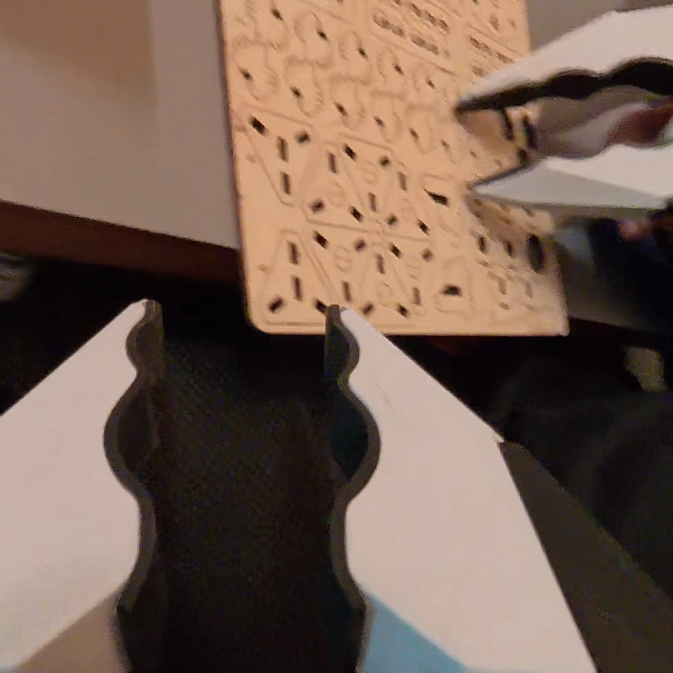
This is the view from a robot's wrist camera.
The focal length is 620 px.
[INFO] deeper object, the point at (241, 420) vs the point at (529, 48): The point at (529, 48).
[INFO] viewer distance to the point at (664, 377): 16.9 inches.
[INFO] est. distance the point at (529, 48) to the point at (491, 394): 6.4 inches.
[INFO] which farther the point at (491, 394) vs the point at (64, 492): The point at (491, 394).
